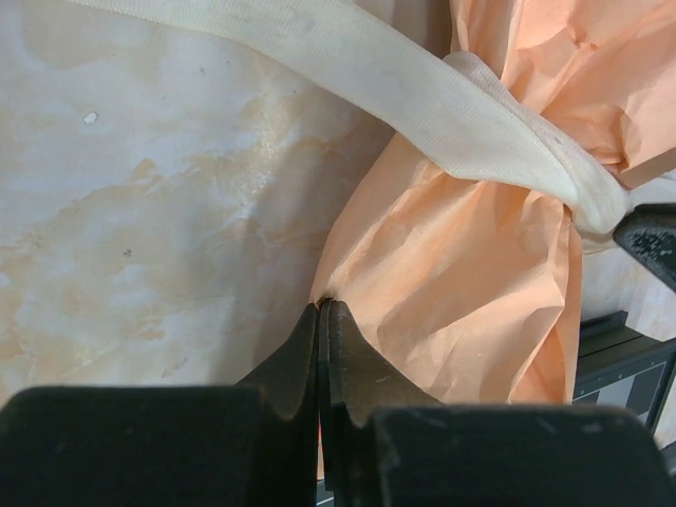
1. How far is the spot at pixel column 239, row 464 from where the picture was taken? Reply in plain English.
From where the picture was taken, the spot at pixel column 239, row 464 is about 3.1 centimeters away.
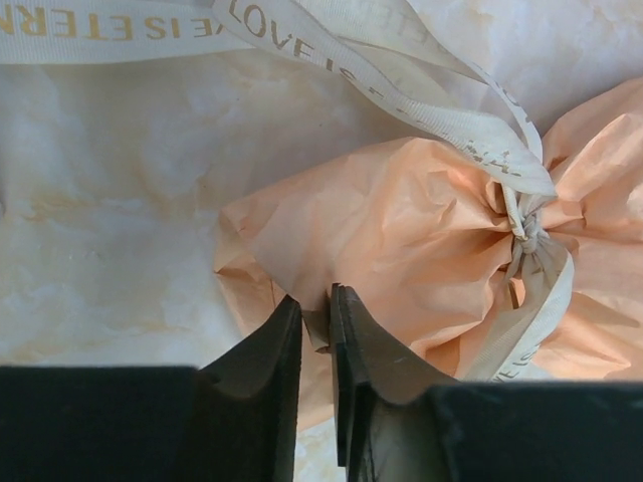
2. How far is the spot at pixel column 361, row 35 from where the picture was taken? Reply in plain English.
From where the picture was taken, the spot at pixel column 361, row 35 is about 17.7 centimeters away.
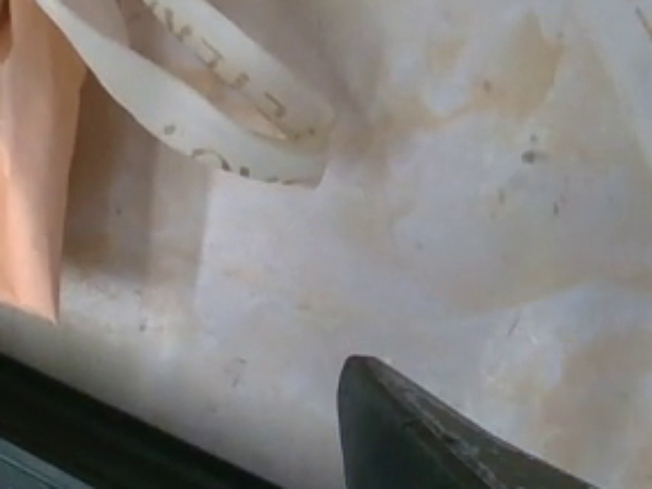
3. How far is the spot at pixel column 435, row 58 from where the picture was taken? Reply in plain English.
From where the picture was taken, the spot at pixel column 435, row 58 is about 21.4 centimeters away.
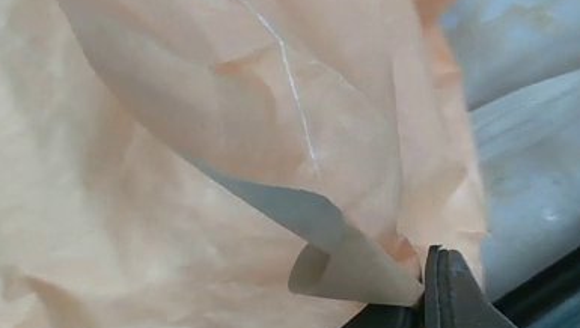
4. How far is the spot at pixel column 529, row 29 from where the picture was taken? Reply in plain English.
From where the picture was taken, the spot at pixel column 529, row 29 is about 21.6 centimeters away.
